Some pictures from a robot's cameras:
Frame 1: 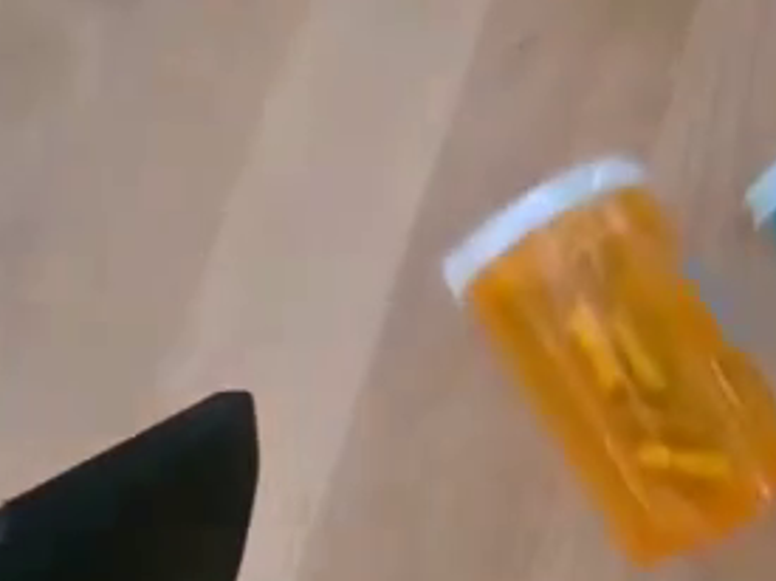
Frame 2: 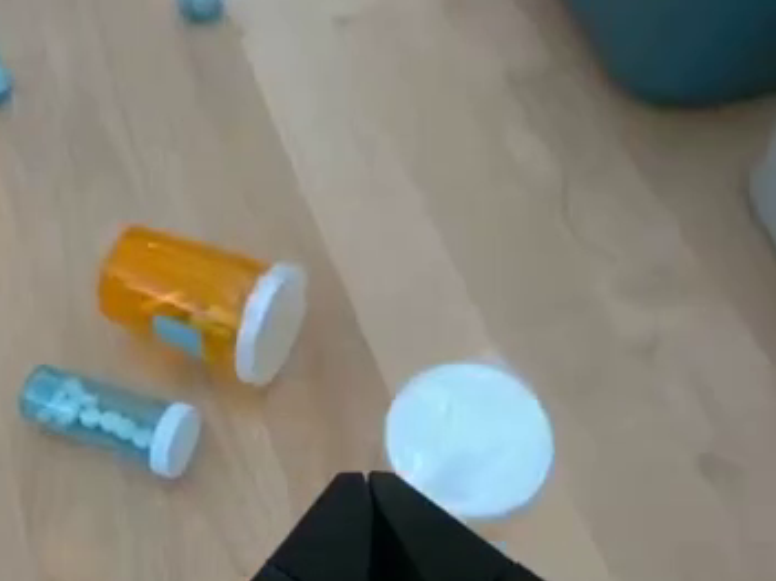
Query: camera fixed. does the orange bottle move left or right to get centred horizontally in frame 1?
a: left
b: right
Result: a
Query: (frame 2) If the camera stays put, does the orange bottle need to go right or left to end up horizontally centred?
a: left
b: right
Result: b
